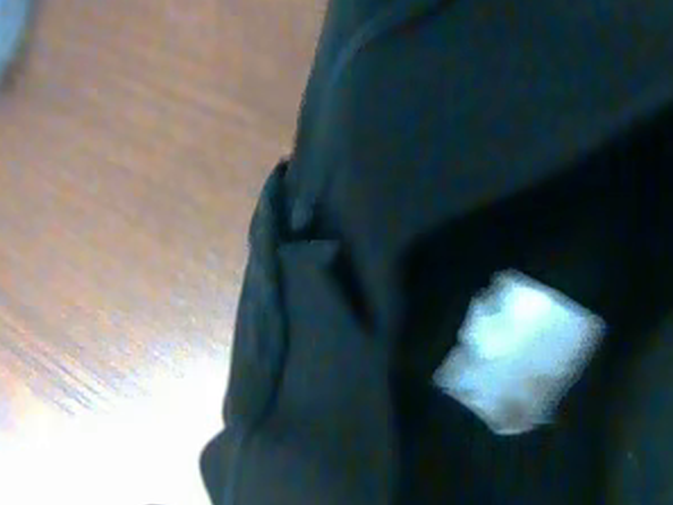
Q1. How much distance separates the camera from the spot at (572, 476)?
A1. ~6.2 in

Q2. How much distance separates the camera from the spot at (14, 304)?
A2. ~18.1 in

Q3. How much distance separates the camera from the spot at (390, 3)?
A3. ~5.8 in

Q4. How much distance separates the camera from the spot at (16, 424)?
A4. ~18.0 in

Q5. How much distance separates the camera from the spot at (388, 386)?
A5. ~5.9 in

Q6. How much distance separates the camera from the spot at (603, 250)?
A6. ~6.2 in

